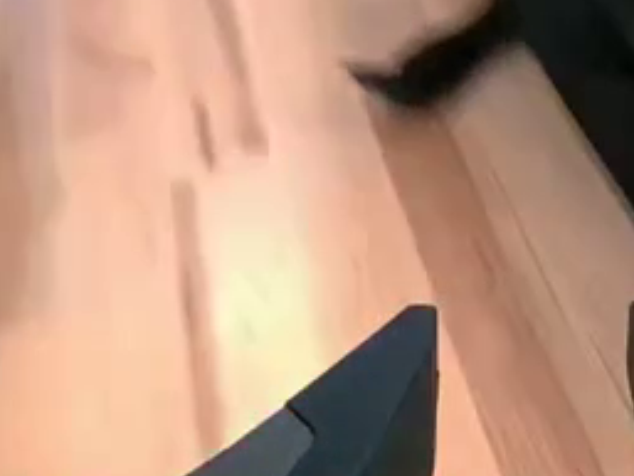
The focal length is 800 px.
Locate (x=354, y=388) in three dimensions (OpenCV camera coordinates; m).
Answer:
(0.004, 0.014, 0.078)

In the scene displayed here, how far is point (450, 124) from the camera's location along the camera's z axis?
12.86 inches

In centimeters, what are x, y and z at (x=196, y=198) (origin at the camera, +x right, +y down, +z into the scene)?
(-4.7, -1.6, 33.7)

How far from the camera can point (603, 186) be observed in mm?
287

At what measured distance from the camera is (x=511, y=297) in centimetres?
26.9

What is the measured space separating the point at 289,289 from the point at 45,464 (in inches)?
3.76

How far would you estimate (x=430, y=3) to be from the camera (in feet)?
1.244

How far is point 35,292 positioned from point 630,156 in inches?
9.04

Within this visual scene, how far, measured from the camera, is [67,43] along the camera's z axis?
1.401 feet

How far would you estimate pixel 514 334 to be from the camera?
26.1 centimetres

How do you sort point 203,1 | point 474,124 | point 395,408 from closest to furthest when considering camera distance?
point 395,408
point 474,124
point 203,1

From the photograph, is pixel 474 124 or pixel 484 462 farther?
pixel 474 124

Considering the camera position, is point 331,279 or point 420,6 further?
point 420,6

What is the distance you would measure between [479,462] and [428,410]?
6.43 inches

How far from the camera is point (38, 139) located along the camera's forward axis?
1.263 feet

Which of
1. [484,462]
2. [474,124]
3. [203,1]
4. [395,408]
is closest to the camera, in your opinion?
[395,408]

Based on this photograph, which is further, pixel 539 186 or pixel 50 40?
pixel 50 40

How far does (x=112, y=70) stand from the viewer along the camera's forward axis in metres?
0.404

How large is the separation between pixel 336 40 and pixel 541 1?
104 mm

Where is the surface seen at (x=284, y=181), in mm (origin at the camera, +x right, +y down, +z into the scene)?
(-11, -23, 330)

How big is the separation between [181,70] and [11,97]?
8.4 centimetres

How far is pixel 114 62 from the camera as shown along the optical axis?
1.337 ft

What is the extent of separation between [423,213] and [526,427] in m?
0.095
